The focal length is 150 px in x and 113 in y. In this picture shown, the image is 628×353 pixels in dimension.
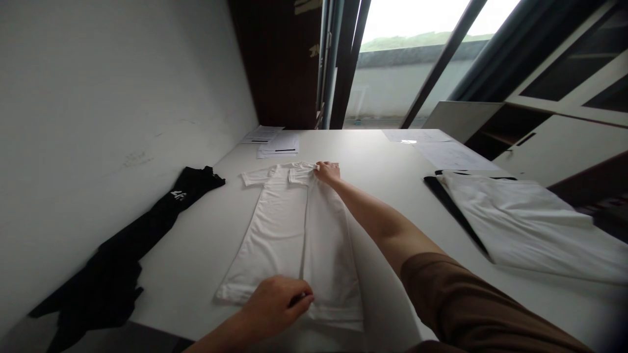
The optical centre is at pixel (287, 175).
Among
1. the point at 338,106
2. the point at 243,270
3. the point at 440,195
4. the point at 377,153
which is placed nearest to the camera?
the point at 243,270

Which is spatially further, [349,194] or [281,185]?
[281,185]

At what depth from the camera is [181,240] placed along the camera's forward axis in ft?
1.43

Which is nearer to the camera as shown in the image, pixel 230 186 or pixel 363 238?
pixel 363 238

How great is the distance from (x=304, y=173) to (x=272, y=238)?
1.134 ft

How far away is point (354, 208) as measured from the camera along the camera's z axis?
0.38m

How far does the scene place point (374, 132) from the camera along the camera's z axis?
969 millimetres

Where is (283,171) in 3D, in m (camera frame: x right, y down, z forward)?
(-0.016, -0.025, 0.665)

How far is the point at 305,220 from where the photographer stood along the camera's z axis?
1.470 feet

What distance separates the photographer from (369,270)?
0.33 meters

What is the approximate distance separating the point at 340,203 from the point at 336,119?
1.84 meters

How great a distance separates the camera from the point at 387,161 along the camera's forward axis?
696 mm

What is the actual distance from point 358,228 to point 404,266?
0.20 metres

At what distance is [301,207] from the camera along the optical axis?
0.49 m

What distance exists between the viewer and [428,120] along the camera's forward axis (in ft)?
5.13

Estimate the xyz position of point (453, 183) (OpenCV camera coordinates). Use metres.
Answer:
(0.536, 0.036, 0.491)

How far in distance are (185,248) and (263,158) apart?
541 millimetres

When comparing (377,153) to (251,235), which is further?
(377,153)

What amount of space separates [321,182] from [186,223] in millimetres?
489

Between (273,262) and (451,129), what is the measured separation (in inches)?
85.10

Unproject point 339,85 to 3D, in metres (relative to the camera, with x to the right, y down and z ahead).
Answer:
(0.554, -1.263, 1.619)

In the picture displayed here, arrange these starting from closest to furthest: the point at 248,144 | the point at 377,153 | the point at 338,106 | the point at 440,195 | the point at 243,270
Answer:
1. the point at 243,270
2. the point at 440,195
3. the point at 377,153
4. the point at 248,144
5. the point at 338,106

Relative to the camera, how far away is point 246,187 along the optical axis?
0.60m
